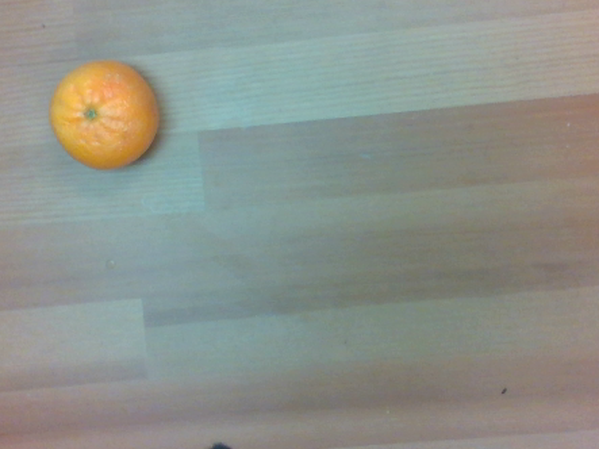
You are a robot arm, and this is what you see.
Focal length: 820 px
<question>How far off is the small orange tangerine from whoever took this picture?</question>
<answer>40.8 cm</answer>
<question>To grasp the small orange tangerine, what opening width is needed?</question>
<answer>5.5 cm</answer>
